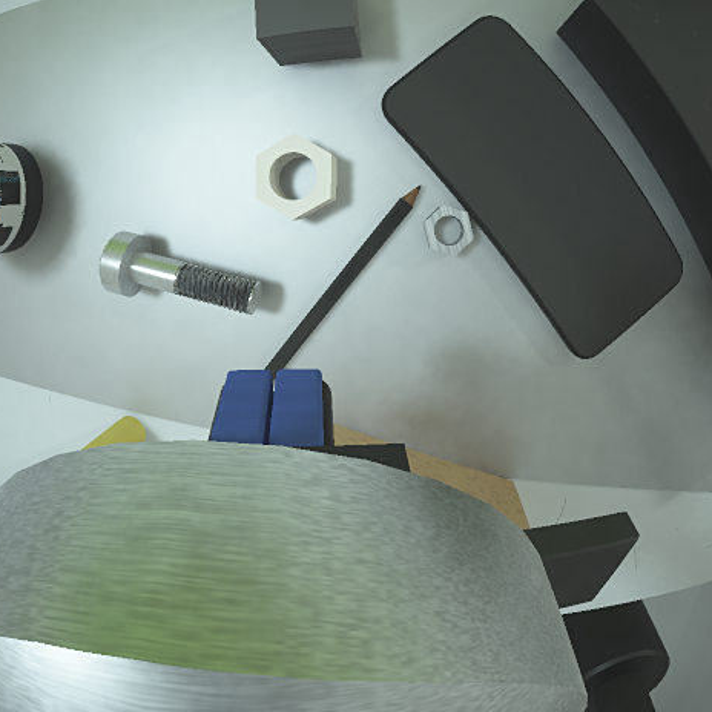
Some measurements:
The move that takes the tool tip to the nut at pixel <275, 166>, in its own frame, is one centimetre to the left, three centimetres up and twelve centimetres forward.
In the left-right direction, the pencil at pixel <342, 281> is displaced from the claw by two centimetres to the right.
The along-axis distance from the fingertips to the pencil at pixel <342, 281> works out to ten centimetres.
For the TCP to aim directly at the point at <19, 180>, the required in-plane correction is fifteen centimetres to the left and four centimetres up.
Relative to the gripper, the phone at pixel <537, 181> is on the right.
